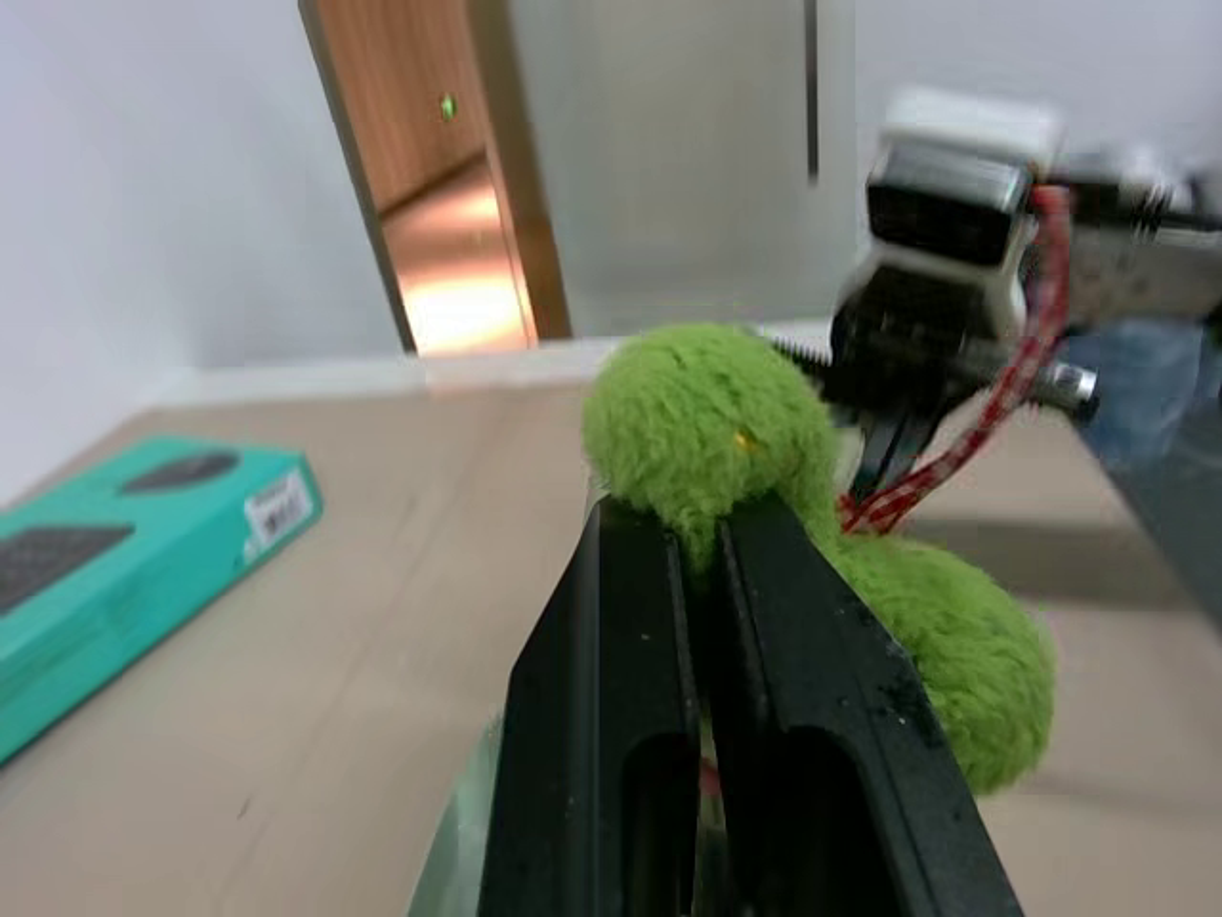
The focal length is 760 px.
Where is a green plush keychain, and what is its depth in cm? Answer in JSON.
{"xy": [701, 421], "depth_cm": 8.2}
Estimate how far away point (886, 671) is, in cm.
6.4
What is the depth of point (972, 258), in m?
0.211
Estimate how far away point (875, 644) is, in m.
0.065
